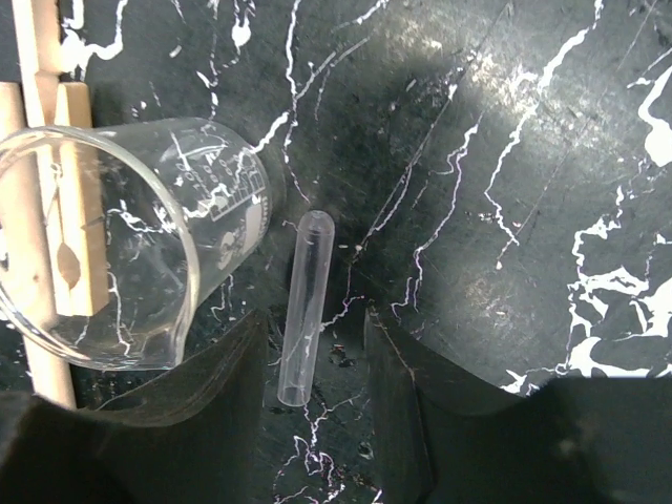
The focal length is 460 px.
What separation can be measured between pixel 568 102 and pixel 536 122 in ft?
0.033

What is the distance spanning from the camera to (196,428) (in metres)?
0.063

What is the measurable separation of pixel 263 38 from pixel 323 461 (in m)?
0.168

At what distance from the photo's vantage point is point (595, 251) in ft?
0.489

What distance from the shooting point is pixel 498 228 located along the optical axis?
152mm

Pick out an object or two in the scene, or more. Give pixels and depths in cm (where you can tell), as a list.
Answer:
- clear glass beaker (118,242)
- clear tube (307,306)
- wooden clamps (48,158): 15.5 cm

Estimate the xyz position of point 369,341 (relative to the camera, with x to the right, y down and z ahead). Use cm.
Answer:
(0.9, 2.6, 13.1)

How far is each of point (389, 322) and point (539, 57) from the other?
89 mm

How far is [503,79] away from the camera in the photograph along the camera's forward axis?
0.450 ft

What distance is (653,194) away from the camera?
14.1 centimetres

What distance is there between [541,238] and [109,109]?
155 millimetres

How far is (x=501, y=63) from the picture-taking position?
0.136 m

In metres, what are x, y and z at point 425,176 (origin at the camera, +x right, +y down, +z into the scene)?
(0.029, -0.024, 0.150)

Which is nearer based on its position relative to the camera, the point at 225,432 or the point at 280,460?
the point at 225,432

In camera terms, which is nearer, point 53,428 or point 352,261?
point 53,428

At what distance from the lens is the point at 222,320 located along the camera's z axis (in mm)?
181

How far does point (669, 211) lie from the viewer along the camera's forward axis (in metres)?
0.142

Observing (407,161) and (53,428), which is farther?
(407,161)
